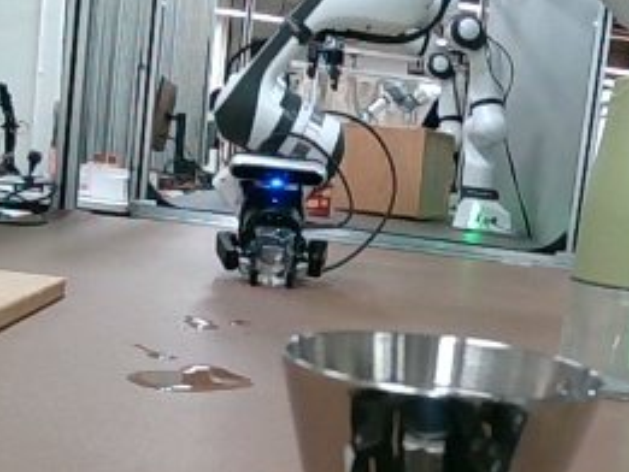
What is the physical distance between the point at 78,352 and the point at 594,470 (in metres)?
0.347

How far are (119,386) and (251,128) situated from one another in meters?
0.620

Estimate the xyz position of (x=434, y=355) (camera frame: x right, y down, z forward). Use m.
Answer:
(0.020, 0.019, 0.150)

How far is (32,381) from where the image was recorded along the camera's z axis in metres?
0.551

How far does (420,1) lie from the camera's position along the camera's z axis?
3.879 ft

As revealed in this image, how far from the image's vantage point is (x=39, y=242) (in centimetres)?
130.6

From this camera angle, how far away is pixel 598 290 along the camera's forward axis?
2.200 ft

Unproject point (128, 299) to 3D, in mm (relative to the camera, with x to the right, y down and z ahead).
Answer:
(-169, 61, 885)

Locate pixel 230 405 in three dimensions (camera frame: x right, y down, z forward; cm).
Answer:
(-4.8, 9.9, 54.2)

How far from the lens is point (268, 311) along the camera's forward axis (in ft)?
2.972

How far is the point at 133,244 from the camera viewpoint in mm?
1411

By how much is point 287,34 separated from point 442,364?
106.7cm

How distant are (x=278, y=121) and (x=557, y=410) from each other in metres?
1.041

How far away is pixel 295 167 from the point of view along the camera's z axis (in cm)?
111.7

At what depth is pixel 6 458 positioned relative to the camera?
41.2 centimetres

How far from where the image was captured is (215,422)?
499 mm
